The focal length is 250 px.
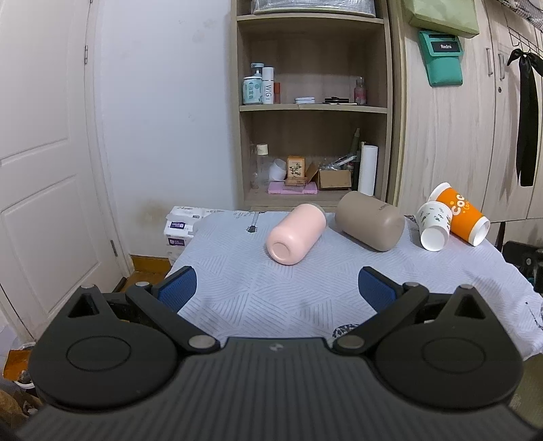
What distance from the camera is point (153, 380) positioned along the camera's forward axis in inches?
1.66

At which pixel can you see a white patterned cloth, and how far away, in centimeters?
(272, 298), 30.0 centimeters

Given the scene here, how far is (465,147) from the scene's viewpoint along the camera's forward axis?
64.0 centimetres

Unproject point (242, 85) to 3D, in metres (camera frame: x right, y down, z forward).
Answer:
(-0.102, -0.393, 0.734)

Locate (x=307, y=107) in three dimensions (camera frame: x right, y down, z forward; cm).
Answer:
(10.0, -30.9, 72.1)

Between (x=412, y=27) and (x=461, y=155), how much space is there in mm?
435

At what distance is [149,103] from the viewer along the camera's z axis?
1.068 meters

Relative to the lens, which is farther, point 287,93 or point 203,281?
point 287,93

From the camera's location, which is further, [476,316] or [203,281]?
[203,281]

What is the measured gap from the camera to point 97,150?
43.59 inches

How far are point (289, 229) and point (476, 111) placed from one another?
0.766 meters

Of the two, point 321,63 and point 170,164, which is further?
point 170,164

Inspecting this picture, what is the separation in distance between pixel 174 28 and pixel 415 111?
110.7cm

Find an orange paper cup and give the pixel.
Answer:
(462,214)

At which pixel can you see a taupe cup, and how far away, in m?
[369,221], 0.378 m

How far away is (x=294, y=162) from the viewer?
0.978m

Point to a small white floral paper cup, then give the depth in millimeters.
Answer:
[433, 224], 364 millimeters

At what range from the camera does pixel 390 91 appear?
669mm

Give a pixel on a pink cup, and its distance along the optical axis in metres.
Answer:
[295, 233], 0.352 metres

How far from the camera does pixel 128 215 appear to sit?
4.301ft

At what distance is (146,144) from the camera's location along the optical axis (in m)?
1.150

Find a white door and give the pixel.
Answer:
[44,169]

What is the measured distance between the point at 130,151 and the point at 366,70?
118.9cm
